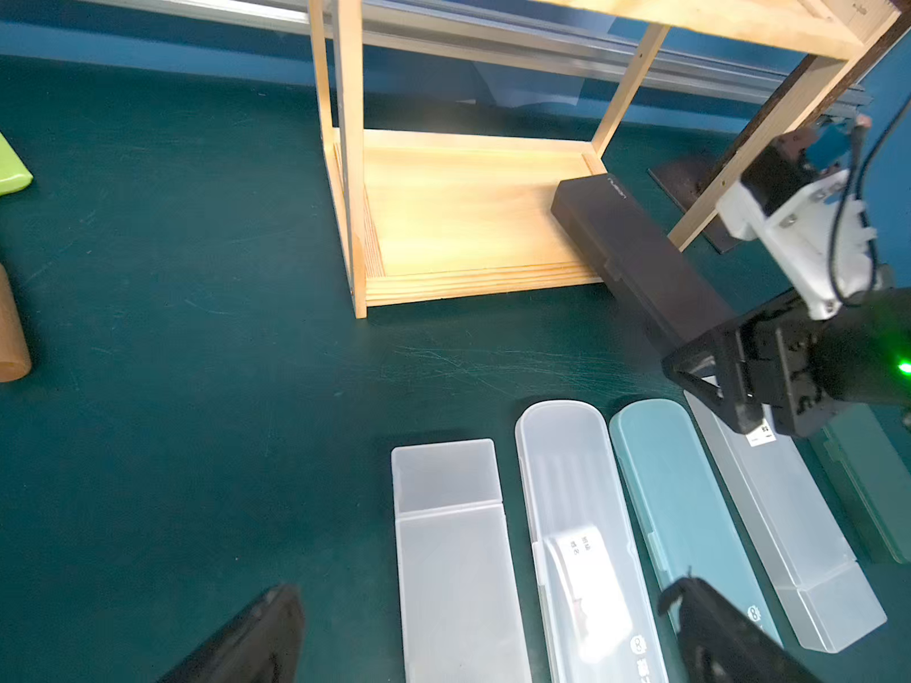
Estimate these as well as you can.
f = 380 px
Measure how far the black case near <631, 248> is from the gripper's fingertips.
11.6 in.

